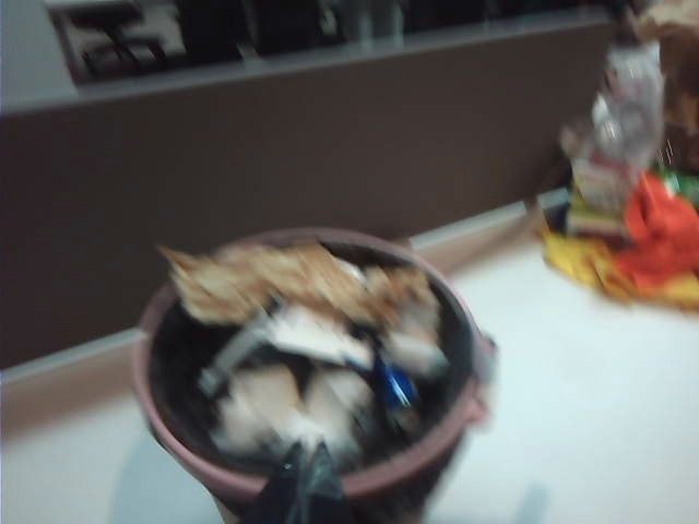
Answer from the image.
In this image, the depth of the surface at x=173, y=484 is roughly 55.3 centimeters.
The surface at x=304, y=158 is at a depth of 67.5 centimeters.
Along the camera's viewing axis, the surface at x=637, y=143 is 84.1 centimeters out.
